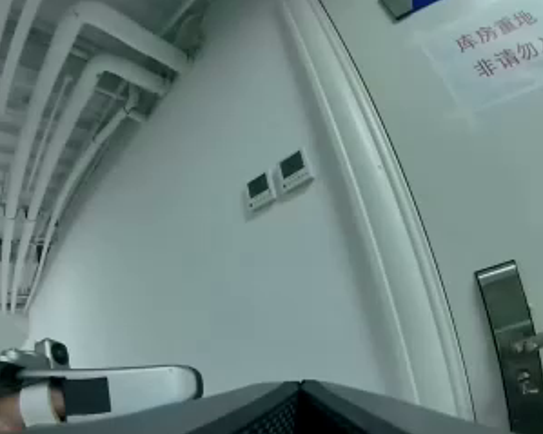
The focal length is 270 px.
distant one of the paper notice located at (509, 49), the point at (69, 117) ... The point at (69, 117).
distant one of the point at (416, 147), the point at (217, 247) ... The point at (217, 247).
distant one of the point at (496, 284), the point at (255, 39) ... The point at (255, 39).
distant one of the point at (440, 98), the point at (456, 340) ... The point at (440, 98).
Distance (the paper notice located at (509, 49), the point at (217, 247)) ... 83.3 centimetres.
